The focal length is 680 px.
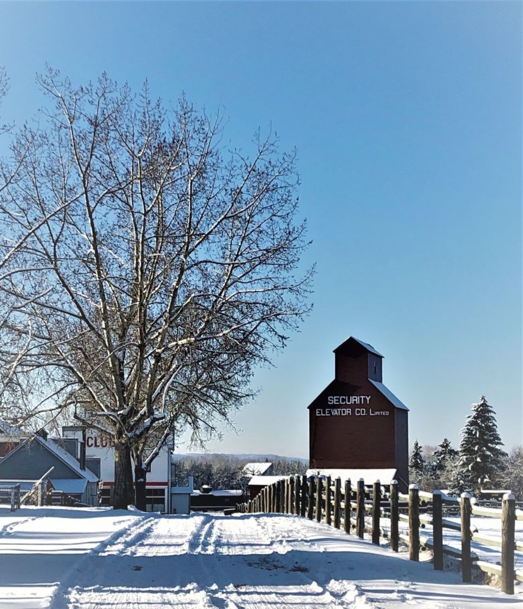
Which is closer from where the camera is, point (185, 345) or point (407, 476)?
point (185, 345)

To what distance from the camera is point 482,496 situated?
38750 mm

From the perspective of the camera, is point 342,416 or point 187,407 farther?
point 342,416

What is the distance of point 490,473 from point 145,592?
1796 inches

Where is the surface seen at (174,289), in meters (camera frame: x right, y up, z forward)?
(-2.52, 0.44, 19.66)

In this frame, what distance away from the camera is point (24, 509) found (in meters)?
18.9

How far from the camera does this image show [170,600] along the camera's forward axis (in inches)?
284

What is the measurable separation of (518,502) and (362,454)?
1866cm

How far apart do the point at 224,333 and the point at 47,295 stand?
5.02m

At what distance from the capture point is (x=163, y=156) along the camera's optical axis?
65.7 ft

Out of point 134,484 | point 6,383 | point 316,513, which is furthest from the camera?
point 134,484

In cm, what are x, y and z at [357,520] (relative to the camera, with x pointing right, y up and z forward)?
(184, -413, 1302)

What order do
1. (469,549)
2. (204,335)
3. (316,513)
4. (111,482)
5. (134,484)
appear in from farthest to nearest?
(111,482)
(134,484)
(204,335)
(316,513)
(469,549)

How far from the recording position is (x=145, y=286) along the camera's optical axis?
800 inches

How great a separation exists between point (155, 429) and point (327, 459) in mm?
26495

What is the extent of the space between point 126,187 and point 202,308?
13.6 ft

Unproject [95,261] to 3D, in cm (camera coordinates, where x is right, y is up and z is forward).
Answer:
(-471, 123, 1931)

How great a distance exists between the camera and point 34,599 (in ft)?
23.0

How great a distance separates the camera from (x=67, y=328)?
1992cm

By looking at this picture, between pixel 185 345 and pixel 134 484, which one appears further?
pixel 134 484

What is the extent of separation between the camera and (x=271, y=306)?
20.2m

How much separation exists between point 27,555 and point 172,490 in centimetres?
5498

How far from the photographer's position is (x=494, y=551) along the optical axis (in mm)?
11367
